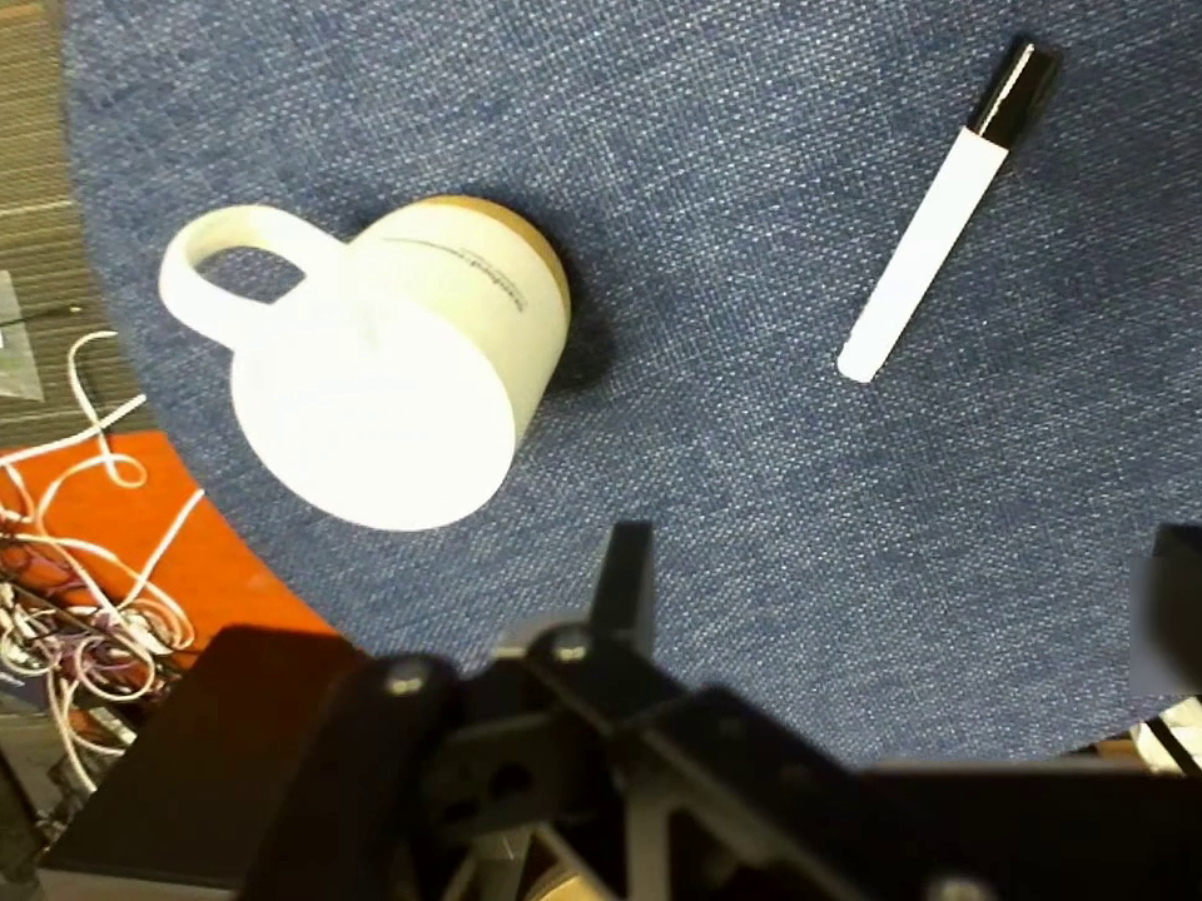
Looking through the camera, the table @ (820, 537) is about 442 millimeters away.
The cup is approximately 105 millimeters in width.
Comparing how far the cup and the marker are from the camera, the farther is the marker.
The straight-line distance between the table and the marker @ (943, 212) is 171 millimeters.
